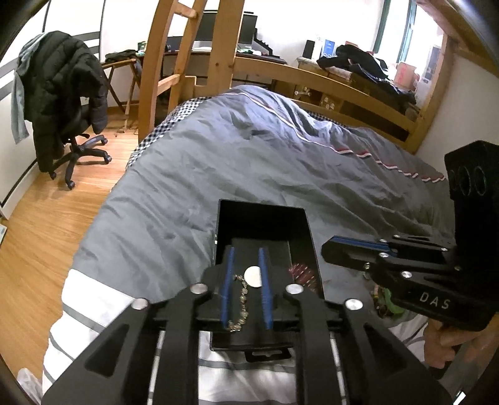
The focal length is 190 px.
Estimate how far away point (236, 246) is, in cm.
27.6
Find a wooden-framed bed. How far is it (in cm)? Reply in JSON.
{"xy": [342, 87], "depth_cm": 63.7}
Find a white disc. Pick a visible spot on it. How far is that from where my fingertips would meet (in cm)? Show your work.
Where the fingertips would meet: pixel (247, 257), depth: about 13.1 cm
White disc: pixel (253, 276), depth: about 24.6 cm
Forward = object depth - fingertip depth = 24.6 - 13.1 = 11.5 cm
Right of the fingertips: about 0.9 cm
Down from the fingertips: about 5.8 cm
Straight-line distance = sqrt(forward^2 + right^2 + down^2) = sqrt(11.5^2 + 0.9^2 + 5.8^2) = 12.9 cm
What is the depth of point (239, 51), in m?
1.18
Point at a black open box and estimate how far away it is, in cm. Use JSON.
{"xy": [262, 215], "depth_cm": 26.3}
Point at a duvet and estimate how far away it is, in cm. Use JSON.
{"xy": [249, 162], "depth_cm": 35.6}
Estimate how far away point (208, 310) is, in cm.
6.9
